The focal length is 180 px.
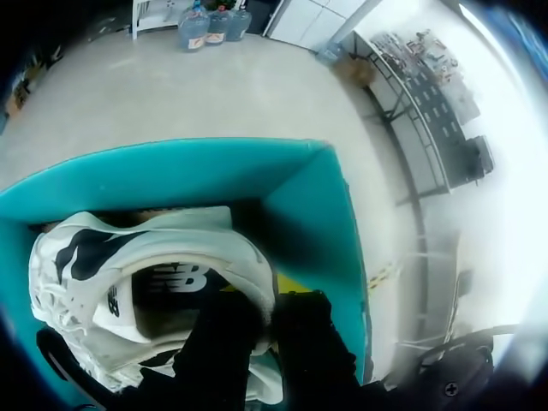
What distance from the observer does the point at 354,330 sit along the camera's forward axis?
0.368ft

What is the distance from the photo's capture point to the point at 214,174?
126mm

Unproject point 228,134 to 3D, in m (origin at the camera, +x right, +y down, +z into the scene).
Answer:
(-0.264, -0.477, 1.103)

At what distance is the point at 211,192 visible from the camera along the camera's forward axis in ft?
0.538

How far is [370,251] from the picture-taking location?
4.641 feet

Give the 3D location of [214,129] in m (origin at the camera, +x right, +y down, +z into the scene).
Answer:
(-0.353, -0.502, 1.072)

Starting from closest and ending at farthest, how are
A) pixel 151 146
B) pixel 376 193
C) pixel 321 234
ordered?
pixel 151 146 → pixel 321 234 → pixel 376 193

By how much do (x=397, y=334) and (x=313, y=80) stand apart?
3.301m

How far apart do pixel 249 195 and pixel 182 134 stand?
1037mm

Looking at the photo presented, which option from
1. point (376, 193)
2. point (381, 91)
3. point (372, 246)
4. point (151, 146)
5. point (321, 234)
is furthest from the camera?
point (381, 91)

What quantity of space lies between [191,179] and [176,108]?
1228 mm

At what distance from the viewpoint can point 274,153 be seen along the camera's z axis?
0.115 m

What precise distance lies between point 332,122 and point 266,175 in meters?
1.728

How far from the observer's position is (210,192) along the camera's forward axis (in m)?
0.163

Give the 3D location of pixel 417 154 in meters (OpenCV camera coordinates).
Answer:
(1.950, -0.681, 1.696)

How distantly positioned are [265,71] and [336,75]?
1.179 metres

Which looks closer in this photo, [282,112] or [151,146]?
[151,146]

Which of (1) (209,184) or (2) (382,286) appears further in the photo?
(2) (382,286)

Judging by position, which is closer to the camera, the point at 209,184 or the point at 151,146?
the point at 151,146

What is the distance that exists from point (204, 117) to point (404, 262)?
98.19 inches

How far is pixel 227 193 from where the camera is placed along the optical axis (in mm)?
181

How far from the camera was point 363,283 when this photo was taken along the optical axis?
10.9cm

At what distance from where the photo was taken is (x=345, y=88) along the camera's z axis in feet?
6.062
